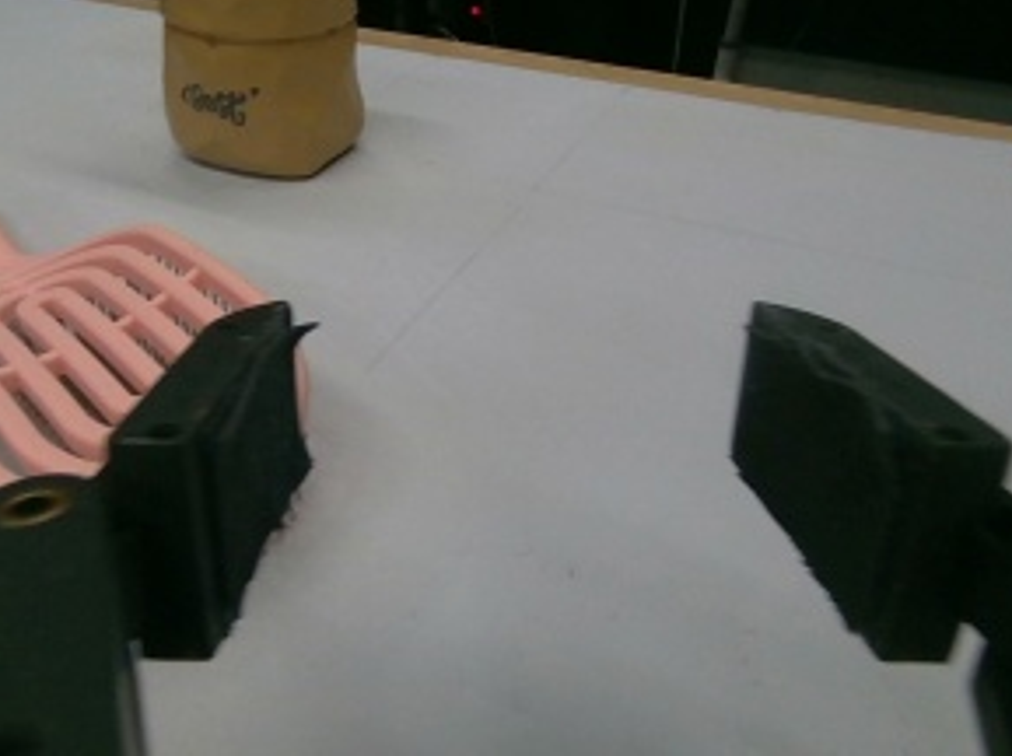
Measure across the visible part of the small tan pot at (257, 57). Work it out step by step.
Actual span: about 7.4 cm
Opposite edges: (164, 68), (350, 61)
Span in the image = sqrt((350 - 164)^2 + (68 - 61)^2) = 186 px
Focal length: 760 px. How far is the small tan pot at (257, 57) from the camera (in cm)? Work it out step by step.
Depth = focal length * actual span / span in the image = 760 * 7.4 / 186 = 30.2 cm
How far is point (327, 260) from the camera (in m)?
0.26
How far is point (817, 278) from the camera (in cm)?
25.3
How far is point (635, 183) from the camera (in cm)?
31.3
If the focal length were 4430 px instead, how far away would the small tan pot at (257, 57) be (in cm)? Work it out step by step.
Depth = focal length * actual span / span in the image = 4430 * 7.4 / 186 = 176.2 cm
